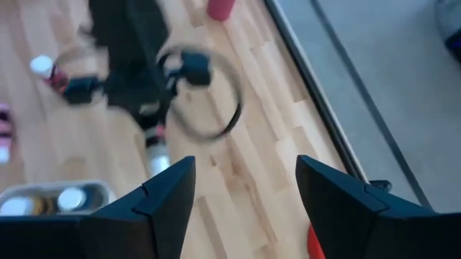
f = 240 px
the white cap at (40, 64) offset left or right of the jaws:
left 29 centimeters
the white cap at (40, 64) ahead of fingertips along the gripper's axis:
26 centimeters
